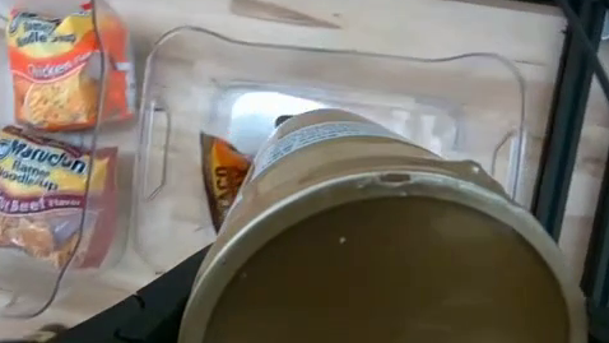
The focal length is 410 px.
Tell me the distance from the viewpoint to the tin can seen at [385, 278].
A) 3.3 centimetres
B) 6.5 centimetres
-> B
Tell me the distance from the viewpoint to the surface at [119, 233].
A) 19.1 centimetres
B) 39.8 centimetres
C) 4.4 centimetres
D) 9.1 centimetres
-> B
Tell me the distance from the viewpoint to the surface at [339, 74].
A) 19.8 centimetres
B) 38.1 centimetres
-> B
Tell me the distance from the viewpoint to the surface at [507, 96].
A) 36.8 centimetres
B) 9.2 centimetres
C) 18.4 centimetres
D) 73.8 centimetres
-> A
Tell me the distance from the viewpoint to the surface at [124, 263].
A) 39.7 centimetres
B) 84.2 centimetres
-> A
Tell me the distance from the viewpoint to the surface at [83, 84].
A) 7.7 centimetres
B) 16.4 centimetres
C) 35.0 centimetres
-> C
